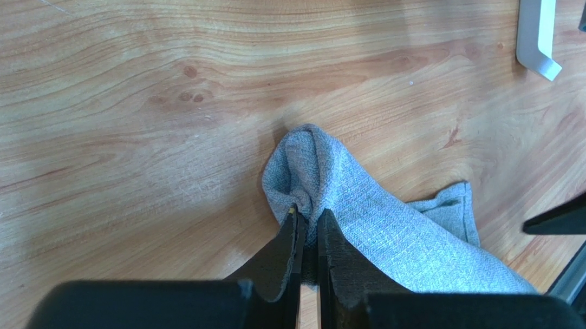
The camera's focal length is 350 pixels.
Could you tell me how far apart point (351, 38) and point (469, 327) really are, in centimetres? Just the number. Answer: 19.3
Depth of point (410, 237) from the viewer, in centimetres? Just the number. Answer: 18.6
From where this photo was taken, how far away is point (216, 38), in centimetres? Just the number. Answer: 15.7
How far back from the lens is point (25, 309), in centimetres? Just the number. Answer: 11.9
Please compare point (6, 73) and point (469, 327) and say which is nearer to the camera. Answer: point (469, 327)
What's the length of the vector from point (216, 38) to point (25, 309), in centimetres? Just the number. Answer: 12.3
